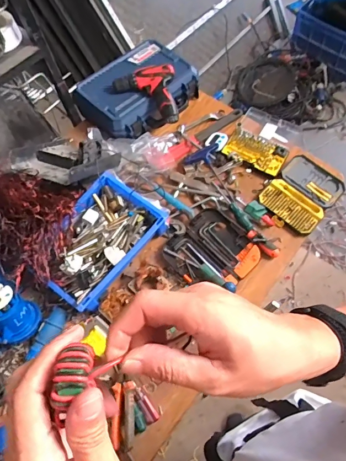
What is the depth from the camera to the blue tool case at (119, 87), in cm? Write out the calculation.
Edge pixels: (91, 123), (189, 63)
Real size across the view ≈ 36.6 cm
Size in pixels = √((189 − 91)² + (123 − 63)²) = 115 px
Focal length ≈ 350 px
Distance = focal length × real size ÷ size in pixels = 350 × 36.6 ÷ 115 = 111.4 cm
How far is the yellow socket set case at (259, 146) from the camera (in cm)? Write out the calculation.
Edge pixels: (223, 130), (288, 159)
Real size across the view ≈ 23.1 cm
Size in pixels = √((288 − 223)² + (159 − 130)²) = 71 px
Distance = focal length × real size ÷ size in pixels = 350 × 23.1 ÷ 71 = 113.9 cm
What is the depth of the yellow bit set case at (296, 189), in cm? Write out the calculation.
Edge pixels: (332, 168), (286, 223)
Real size across the view ≈ 21.6 cm
Size in pixels = √((332 − 286)² + (223 − 168)²) = 72 px
Distance = focal length × real size ÷ size in pixels = 350 × 21.6 ÷ 72 = 105.0 cm
